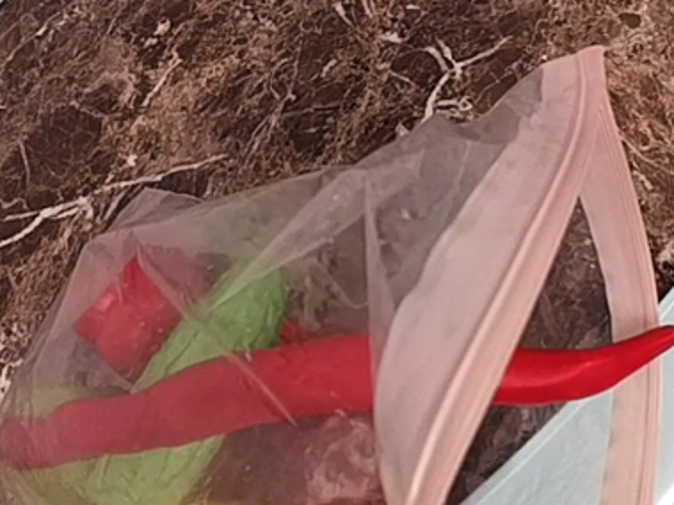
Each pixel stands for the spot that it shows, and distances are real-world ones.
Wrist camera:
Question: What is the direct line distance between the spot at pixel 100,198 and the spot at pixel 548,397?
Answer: 0.294 metres

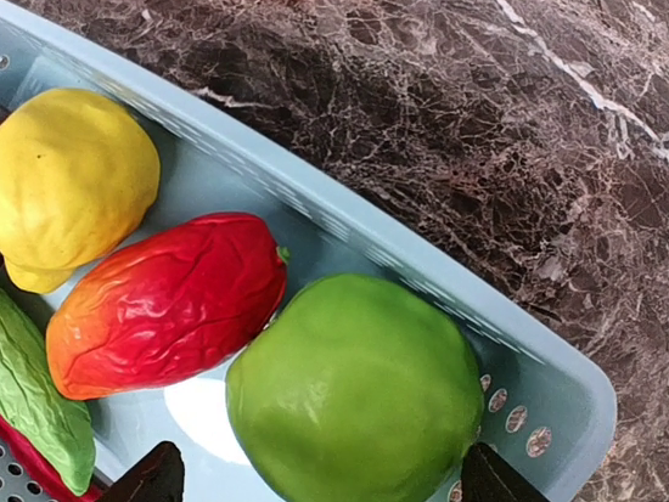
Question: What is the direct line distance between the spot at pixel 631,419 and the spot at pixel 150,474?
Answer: 0.209 metres

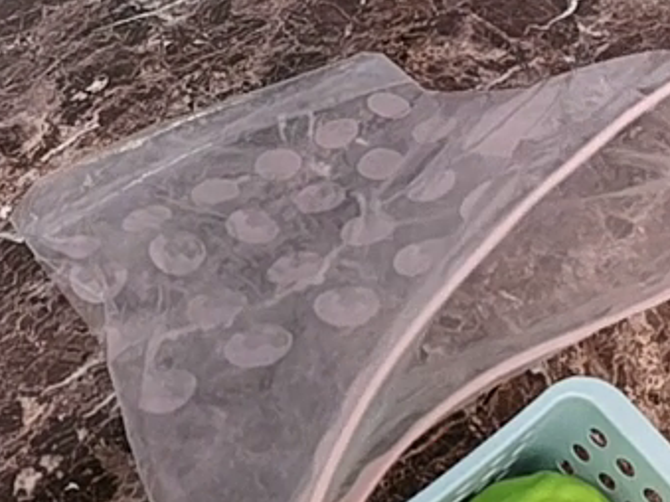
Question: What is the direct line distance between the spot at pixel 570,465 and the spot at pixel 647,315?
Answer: 0.124 metres

